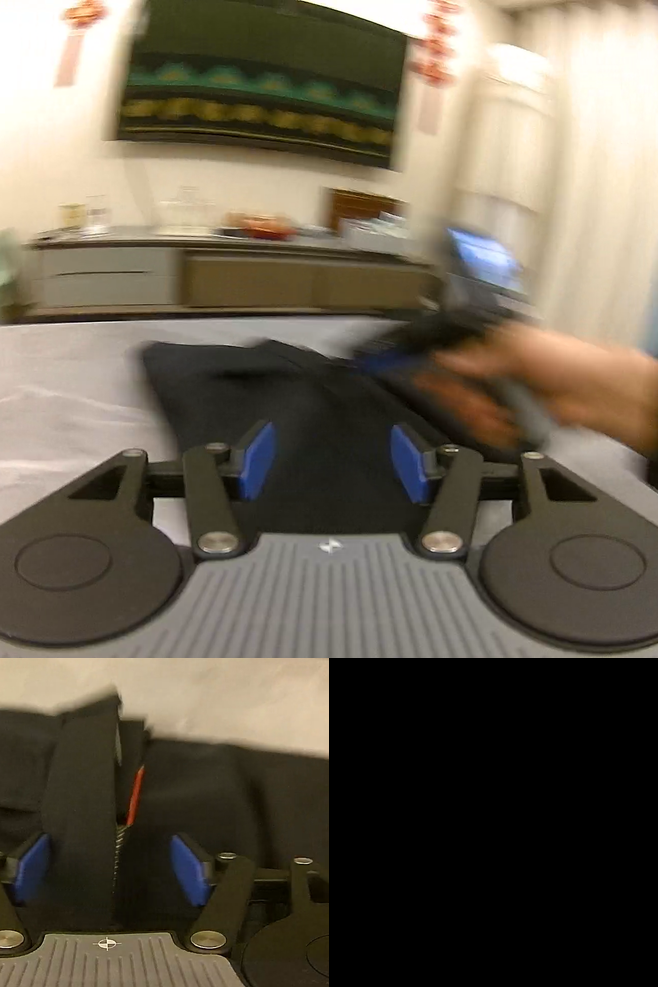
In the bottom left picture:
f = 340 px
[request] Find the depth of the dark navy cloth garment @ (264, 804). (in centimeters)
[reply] 22 cm
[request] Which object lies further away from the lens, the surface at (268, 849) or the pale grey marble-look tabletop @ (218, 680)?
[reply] the pale grey marble-look tabletop @ (218, 680)
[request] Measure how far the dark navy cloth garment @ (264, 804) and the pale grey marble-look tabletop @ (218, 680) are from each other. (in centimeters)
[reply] 16 cm
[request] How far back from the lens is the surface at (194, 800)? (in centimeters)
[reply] 19 cm
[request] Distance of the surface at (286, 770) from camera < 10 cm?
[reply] no
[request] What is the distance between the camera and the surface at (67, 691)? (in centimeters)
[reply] 33 cm
